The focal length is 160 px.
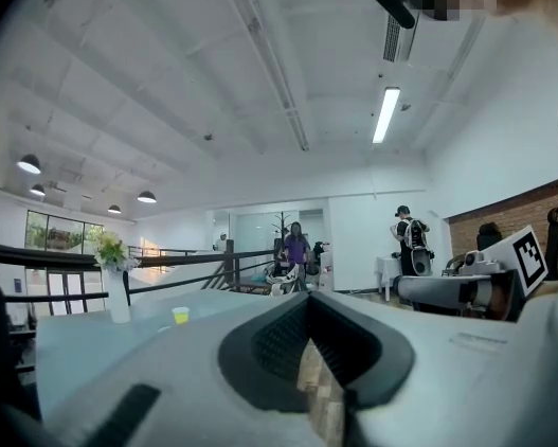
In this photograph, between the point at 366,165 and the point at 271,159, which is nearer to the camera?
the point at 366,165

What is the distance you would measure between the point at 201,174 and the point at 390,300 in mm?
5721

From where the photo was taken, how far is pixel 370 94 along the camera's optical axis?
6.346ft

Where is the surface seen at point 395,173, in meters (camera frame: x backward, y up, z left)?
(-2.953, 1.155, -2.638)

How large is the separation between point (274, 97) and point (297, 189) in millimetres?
1999

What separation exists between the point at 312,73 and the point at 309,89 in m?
0.313

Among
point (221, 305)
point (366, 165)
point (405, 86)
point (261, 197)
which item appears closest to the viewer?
point (221, 305)

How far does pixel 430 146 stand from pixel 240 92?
13.748ft

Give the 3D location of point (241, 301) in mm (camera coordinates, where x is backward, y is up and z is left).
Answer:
(-1015, -513, 254)

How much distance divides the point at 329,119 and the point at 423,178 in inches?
101.10

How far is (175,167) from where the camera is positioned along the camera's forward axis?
4.406 meters

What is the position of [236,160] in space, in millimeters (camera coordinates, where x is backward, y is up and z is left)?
(-4320, 1752, 1227)

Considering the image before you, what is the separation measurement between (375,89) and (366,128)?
103.4 cm

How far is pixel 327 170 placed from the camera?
3.496 metres

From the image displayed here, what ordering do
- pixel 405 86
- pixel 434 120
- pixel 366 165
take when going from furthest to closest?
1. pixel 366 165
2. pixel 434 120
3. pixel 405 86

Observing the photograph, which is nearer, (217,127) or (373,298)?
(373,298)

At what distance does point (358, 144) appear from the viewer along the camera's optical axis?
330.4 centimetres

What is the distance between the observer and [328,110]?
2.506 metres

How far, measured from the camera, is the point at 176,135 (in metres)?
3.366

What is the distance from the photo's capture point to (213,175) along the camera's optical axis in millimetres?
4521

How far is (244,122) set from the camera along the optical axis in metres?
3.110

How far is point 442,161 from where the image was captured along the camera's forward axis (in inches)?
83.75
